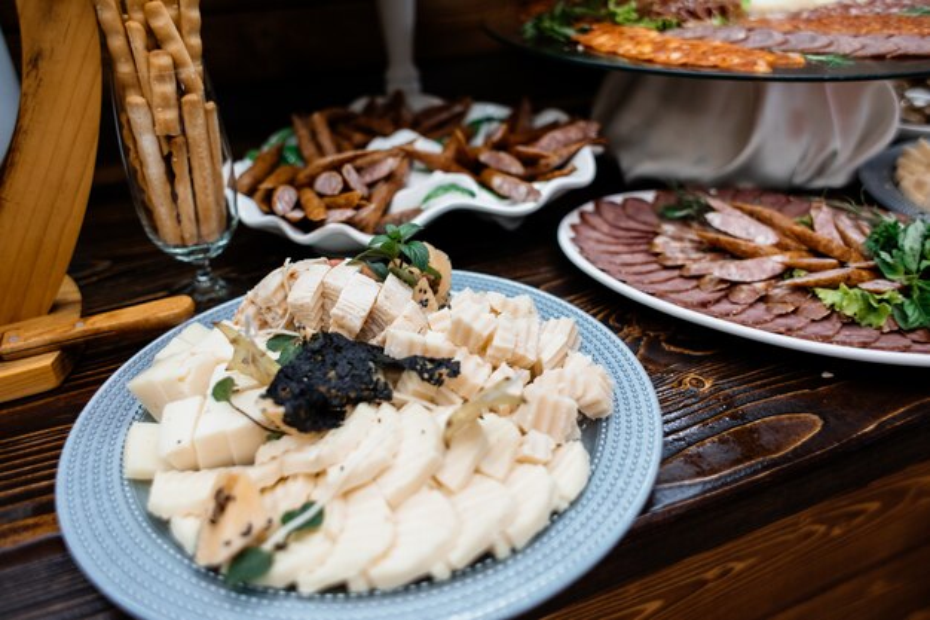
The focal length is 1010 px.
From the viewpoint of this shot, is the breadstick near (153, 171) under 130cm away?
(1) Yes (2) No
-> 1
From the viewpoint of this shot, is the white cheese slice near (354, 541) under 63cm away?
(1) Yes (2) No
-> 1
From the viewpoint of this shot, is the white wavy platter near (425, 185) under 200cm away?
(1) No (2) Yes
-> 2
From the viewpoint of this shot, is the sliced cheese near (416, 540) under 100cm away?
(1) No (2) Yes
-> 2
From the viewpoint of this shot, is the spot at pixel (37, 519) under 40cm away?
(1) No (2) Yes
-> 1
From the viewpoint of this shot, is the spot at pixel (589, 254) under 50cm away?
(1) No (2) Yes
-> 1
